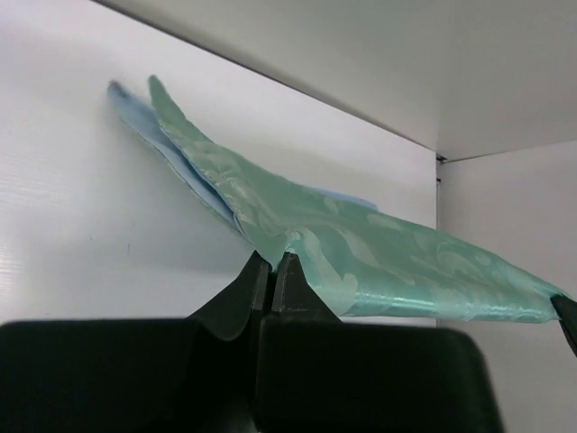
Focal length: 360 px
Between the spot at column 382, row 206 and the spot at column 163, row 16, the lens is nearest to the spot at column 163, row 16.
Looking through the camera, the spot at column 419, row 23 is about 45.5 cm away.
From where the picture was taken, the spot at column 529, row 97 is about 60.8 cm away.
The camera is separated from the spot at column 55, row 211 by 41.0 cm.
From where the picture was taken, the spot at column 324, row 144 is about 68.4 cm away.
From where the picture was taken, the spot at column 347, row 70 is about 58.6 cm away.
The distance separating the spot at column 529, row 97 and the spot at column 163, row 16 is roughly 61.0 cm.
